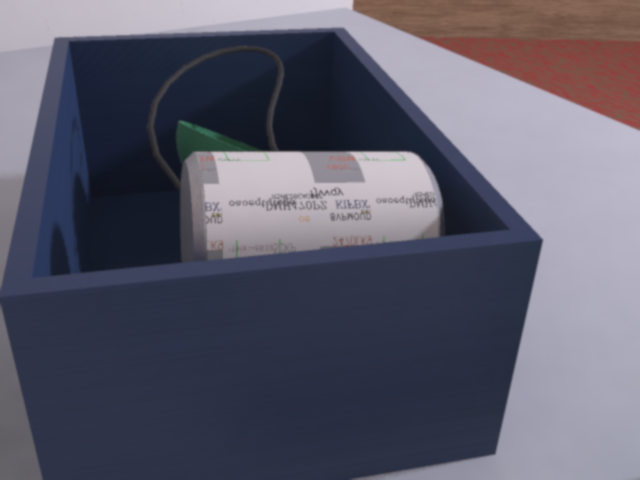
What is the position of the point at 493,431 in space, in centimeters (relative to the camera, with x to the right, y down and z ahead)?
(8.0, 8.9, 34.3)

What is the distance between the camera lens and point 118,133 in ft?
1.734

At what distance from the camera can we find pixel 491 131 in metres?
0.689

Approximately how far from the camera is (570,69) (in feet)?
11.039

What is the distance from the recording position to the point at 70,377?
0.270 meters

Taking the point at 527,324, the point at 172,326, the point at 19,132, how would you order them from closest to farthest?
the point at 172,326, the point at 527,324, the point at 19,132

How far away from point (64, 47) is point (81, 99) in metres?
0.043

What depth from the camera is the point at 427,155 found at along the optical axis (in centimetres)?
37.5

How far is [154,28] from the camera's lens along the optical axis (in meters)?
0.924

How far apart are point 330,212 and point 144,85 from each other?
0.852 ft

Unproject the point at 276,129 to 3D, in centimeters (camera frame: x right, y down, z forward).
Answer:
(-3.3, -8.3, 55.6)

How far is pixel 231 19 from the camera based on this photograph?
0.974 m

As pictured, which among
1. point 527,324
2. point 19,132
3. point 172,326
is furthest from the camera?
point 19,132

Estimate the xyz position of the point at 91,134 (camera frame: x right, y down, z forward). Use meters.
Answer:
(-0.162, -0.075, 0.524)

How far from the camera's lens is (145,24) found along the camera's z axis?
3.002 ft

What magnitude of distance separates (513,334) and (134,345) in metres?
0.156

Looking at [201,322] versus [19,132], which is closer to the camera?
[201,322]

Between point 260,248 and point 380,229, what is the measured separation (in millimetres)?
52

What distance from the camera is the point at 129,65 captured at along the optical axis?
50.6 centimetres

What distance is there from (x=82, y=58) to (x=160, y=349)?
0.961ft

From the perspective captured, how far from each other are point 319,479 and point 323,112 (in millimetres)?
304

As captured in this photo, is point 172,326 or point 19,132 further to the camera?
point 19,132

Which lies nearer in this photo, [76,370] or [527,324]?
[76,370]
